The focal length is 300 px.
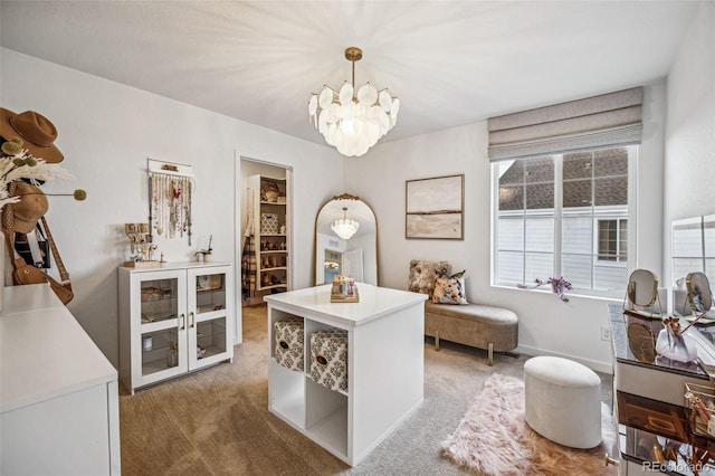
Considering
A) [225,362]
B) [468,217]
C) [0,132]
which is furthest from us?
[468,217]

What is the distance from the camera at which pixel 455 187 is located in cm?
360

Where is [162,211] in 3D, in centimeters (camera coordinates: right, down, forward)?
(-186, -25, 285)

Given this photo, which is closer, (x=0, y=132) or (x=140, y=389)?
(x=0, y=132)

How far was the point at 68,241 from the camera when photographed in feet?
7.72

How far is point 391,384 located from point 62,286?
2.33 meters

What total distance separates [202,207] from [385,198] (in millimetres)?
2320

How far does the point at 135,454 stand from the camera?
5.54 feet

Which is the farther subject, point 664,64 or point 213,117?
point 213,117

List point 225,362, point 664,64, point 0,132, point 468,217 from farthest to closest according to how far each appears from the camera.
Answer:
point 468,217, point 225,362, point 664,64, point 0,132

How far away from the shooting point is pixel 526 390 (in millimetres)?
1971

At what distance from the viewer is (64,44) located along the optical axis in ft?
6.66

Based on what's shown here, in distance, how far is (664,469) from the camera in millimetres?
944

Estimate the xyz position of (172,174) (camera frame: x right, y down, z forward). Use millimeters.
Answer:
(-1780, -608, 2883)

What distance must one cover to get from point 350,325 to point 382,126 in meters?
1.24

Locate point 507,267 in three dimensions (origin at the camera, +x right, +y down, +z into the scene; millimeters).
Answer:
(1691, 333, 3369)

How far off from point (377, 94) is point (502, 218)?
2.31m

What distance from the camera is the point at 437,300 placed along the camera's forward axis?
3414mm

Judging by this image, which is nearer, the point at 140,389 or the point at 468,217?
the point at 140,389

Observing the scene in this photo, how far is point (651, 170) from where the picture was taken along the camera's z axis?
2.53 m

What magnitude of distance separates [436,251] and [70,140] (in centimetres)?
366

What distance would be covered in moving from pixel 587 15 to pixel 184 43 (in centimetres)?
247

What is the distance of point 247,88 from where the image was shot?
8.59 feet
